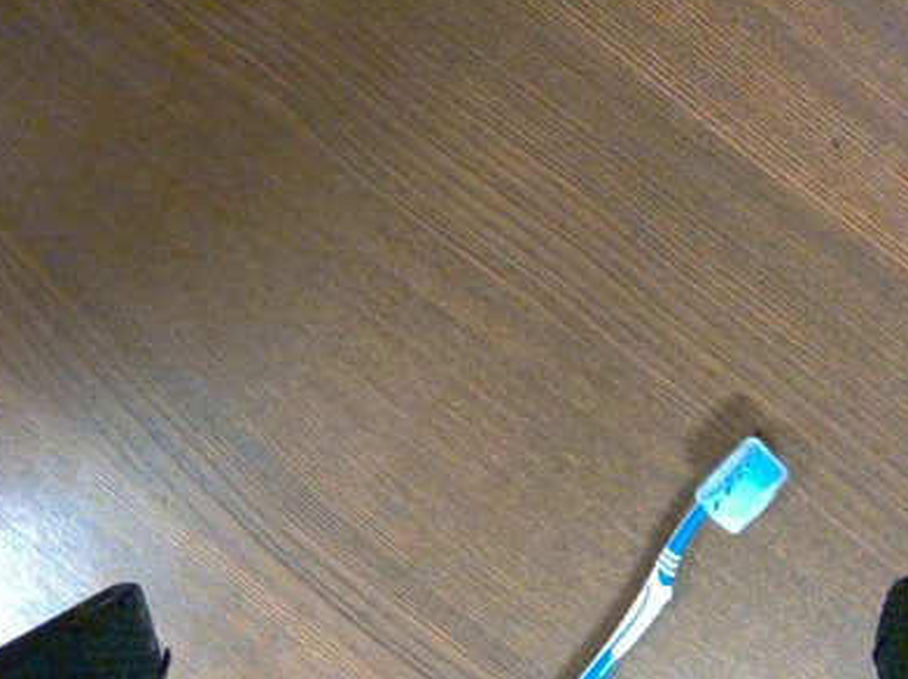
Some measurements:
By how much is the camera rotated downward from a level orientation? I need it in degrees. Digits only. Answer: 80
